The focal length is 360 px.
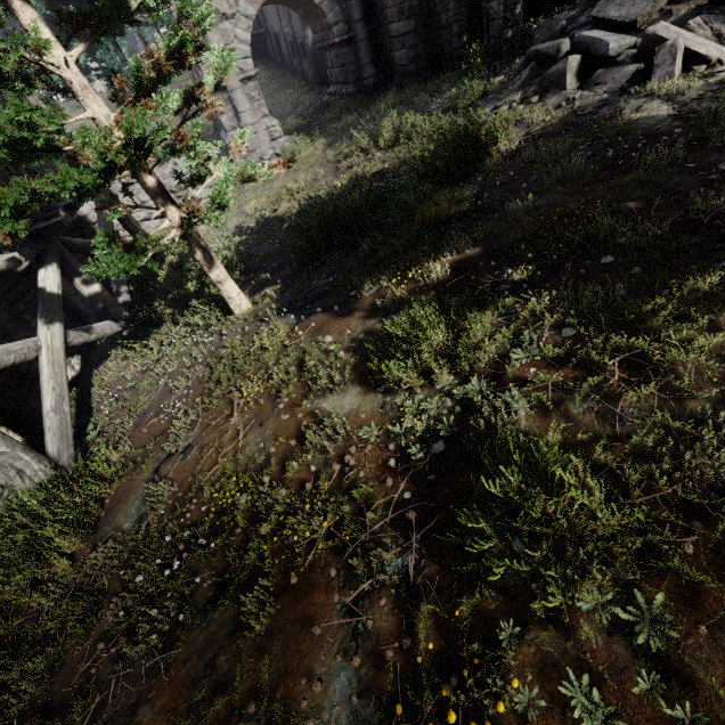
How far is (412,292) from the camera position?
15.8ft

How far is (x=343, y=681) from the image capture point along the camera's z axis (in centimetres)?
246

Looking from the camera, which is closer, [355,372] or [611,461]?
[611,461]

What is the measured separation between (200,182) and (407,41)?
12.0 m

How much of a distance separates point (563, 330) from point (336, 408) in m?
2.51

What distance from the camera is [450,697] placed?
2.11 m

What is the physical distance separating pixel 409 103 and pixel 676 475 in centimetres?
1422

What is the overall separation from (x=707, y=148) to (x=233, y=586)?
727 cm

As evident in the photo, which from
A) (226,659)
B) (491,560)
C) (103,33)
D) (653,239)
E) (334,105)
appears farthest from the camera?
(334,105)

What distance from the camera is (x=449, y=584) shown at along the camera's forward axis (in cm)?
259

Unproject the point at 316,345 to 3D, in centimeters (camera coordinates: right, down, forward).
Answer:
(-65, -23, 512)

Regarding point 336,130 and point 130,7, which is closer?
point 130,7

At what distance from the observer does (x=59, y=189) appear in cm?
412

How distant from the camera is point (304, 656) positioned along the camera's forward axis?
2.64 metres

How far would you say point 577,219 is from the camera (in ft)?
15.0

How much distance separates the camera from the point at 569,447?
2.83 metres

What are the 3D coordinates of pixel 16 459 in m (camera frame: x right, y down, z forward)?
(-4.48, 1.26, 4.74)

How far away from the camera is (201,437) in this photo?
4.95 meters

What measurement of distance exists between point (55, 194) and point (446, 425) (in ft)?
17.2

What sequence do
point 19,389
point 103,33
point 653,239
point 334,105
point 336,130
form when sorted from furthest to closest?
1. point 334,105
2. point 336,130
3. point 19,389
4. point 103,33
5. point 653,239

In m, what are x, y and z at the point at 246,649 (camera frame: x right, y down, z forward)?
(-0.91, 2.24, 2.85)

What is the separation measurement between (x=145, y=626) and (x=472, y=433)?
3.65 meters

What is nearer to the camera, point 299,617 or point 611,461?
point 611,461
